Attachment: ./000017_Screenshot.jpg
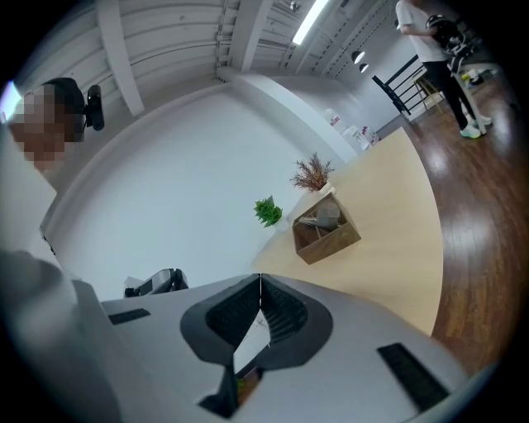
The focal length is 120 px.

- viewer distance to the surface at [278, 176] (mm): 1263
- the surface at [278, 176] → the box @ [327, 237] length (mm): 1032
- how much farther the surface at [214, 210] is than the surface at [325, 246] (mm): 642
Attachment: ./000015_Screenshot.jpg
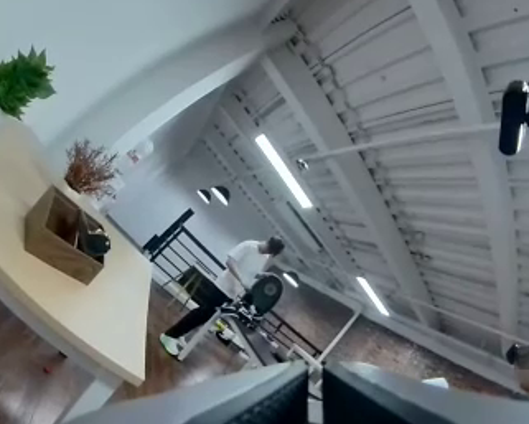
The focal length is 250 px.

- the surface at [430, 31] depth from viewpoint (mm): 1117
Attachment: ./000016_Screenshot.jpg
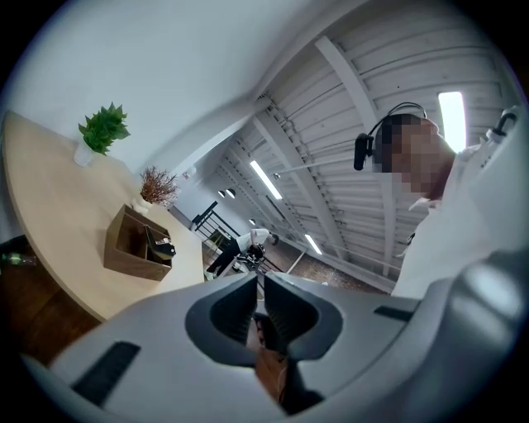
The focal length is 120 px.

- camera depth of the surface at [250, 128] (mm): 2751
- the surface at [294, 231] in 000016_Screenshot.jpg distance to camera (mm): 4853
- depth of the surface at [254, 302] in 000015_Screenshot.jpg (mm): 2384
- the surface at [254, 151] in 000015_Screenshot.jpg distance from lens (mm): 4601
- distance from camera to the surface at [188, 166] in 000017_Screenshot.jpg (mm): 1001
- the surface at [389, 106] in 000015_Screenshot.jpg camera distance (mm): 2048
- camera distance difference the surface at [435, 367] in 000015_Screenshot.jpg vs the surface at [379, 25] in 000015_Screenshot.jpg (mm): 1732
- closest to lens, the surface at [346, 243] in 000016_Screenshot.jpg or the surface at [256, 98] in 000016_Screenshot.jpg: surface at [256, 98] in 000016_Screenshot.jpg
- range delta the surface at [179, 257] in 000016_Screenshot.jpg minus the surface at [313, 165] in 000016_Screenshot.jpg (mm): -1315
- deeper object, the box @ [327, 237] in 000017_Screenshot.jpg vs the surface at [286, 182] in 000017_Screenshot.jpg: surface at [286, 182] in 000017_Screenshot.jpg
